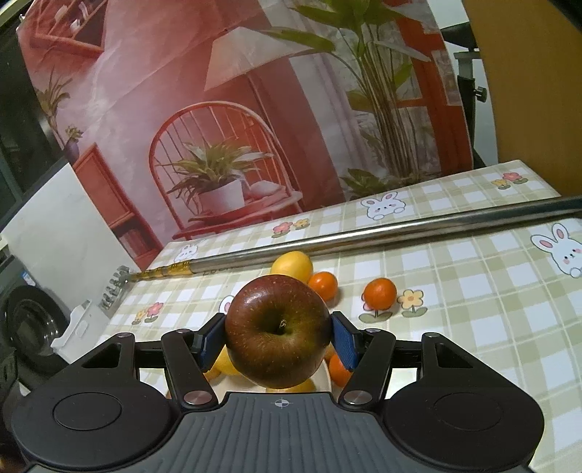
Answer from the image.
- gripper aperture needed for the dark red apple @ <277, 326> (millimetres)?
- 50 millimetres
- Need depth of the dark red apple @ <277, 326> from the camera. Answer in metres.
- 0.125 metres
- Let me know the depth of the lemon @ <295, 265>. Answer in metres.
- 0.343 metres
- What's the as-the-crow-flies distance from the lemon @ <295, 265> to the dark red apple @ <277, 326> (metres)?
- 0.220 metres
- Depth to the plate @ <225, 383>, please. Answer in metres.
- 0.285 metres
